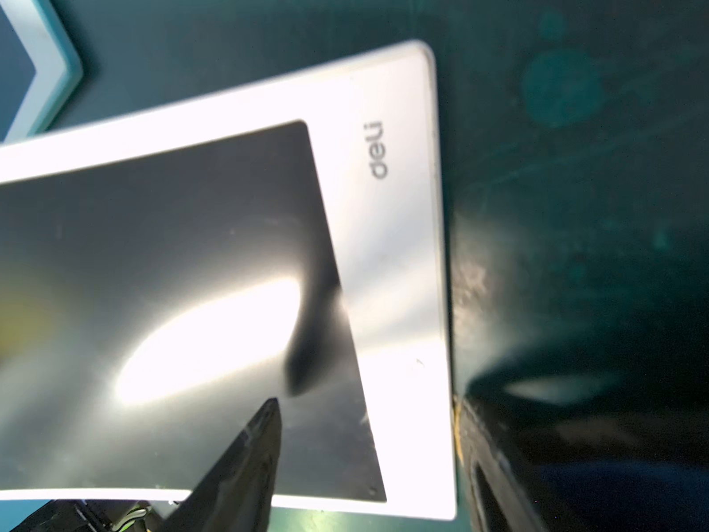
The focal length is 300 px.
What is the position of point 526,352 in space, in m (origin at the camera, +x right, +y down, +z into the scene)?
(0.047, 0.022, 0.081)

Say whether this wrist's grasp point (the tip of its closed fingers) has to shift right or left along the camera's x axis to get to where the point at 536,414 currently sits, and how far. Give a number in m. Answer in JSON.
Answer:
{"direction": "right", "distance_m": 0.050}

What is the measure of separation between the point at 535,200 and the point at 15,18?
0.177 metres

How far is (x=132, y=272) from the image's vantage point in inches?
3.87

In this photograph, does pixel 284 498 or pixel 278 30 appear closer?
pixel 278 30

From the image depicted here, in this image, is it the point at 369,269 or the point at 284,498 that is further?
the point at 284,498

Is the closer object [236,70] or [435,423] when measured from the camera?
[236,70]

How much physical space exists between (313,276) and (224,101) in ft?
0.160

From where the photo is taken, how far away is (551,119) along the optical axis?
0.184 ft

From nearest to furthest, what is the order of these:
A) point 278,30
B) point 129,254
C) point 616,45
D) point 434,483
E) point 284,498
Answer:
point 616,45
point 278,30
point 129,254
point 434,483
point 284,498

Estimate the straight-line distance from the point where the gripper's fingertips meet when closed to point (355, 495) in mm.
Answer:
65

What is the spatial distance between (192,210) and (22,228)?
0.209 feet

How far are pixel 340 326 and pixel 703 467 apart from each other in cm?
9.5

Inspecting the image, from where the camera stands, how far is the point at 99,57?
0.324 ft

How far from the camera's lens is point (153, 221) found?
0.295ft

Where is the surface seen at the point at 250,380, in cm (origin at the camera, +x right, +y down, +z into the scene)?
(-3.9, 4.0, 11.4)

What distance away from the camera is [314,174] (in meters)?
0.076

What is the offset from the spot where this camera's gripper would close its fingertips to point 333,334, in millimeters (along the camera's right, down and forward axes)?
(-10, -26, 3)

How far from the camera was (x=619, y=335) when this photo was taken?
6.7 centimetres

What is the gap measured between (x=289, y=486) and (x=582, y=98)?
0.555ft

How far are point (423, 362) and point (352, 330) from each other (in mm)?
24

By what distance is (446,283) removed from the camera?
80 mm

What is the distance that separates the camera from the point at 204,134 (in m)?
0.077

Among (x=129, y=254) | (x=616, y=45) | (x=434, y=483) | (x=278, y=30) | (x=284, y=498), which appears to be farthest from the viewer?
(x=284, y=498)

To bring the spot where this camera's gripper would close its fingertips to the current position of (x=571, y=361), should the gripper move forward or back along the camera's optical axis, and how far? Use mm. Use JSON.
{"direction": "back", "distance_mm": 22}

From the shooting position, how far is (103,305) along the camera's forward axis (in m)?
0.107

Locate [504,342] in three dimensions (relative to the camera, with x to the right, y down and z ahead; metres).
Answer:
(0.042, 0.019, 0.082)
